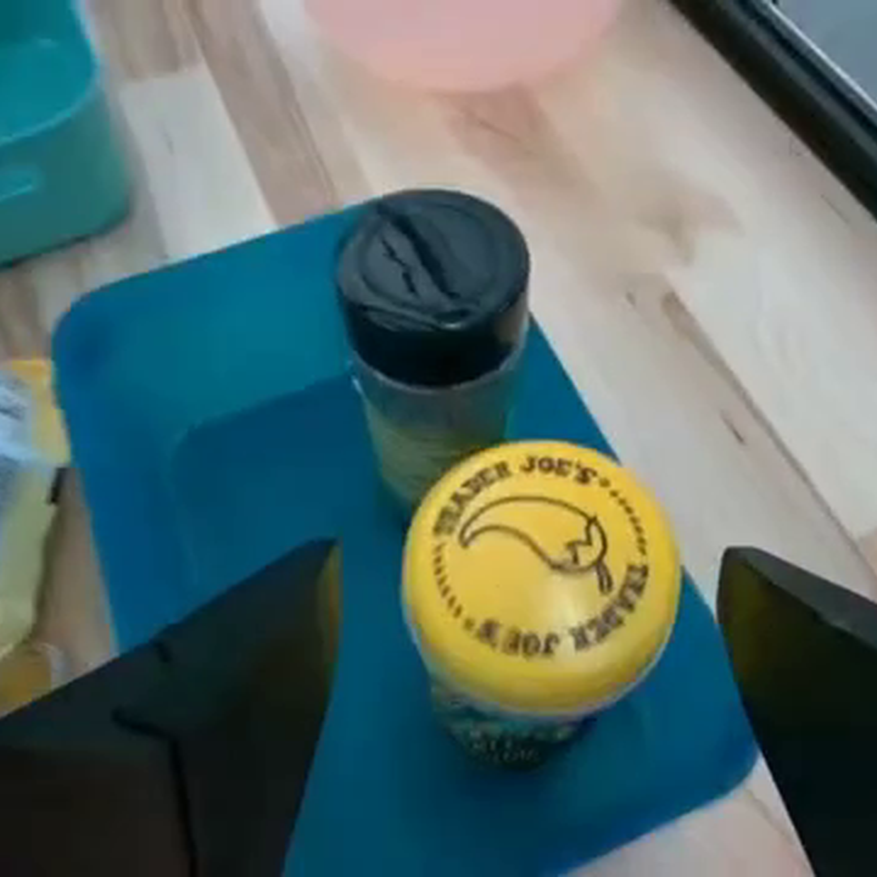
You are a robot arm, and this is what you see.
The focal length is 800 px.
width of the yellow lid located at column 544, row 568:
1.8 inches
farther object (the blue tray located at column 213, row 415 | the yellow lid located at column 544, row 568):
The blue tray
